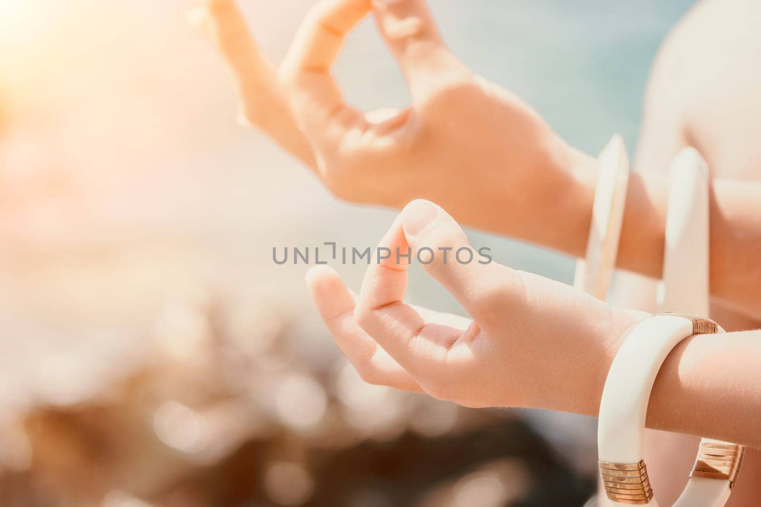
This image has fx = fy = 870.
Find the depth of the white bangle near x=687, y=237. Measure in m. No need to be exact. Leave out the unit.
Answer: 0.41
Relative to the camera, is the surface at x=510, y=346 farther off than the surface at x=540, y=232? True or false?
Answer: False
the depth at the surface at x=395, y=4, in m? No need to be exact. Leave out the unit.
Answer: 0.43
How far from the camera would you say the surface at x=493, y=380 is, in m? No need to be exact. Leave out the unit.
Answer: 0.32
what's the real distance the white bangle near x=687, y=237 to the surface at x=540, y=232
Measure in m. No need to be exact. Leave out the unit.
Answer: 0.08
